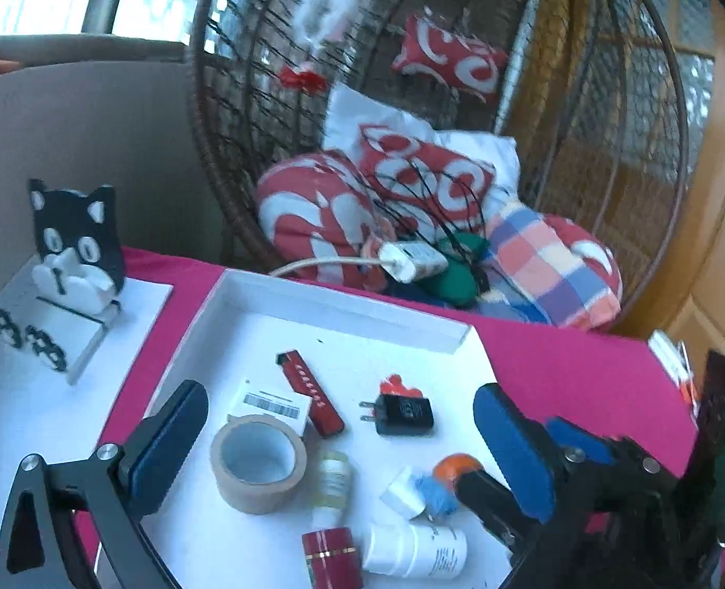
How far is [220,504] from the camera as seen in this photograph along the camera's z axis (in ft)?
0.489

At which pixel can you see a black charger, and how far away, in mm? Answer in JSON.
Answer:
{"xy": [404, 416], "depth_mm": 225}

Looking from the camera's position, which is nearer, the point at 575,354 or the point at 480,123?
the point at 575,354

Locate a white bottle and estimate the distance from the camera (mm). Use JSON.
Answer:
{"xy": [415, 552], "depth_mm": 131}

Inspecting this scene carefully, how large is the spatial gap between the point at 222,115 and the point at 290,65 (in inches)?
7.71

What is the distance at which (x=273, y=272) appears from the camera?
34.9 cm

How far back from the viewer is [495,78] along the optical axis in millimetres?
687

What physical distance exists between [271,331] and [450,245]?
45.6cm

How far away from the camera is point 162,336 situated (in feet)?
0.769

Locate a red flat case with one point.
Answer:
[310, 393]

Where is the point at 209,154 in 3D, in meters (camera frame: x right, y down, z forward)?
(-0.160, -0.150, 0.289)

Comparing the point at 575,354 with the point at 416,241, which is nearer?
the point at 575,354

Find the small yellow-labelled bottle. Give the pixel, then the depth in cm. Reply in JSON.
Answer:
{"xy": [332, 484], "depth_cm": 17.0}

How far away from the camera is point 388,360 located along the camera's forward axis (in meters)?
0.296

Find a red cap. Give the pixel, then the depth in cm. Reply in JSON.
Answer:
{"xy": [334, 562], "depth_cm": 12.3}

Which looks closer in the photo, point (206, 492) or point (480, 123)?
point (206, 492)

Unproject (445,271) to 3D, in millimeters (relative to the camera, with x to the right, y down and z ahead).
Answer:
(129, -36, 489)

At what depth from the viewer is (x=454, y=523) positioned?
0.179m

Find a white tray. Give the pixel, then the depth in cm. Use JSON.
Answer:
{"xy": [344, 302], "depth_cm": 29.5}

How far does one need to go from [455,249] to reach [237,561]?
57.2 centimetres

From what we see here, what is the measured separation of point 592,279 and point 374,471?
50.9 centimetres

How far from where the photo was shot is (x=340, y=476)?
175 mm

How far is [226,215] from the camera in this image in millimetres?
322
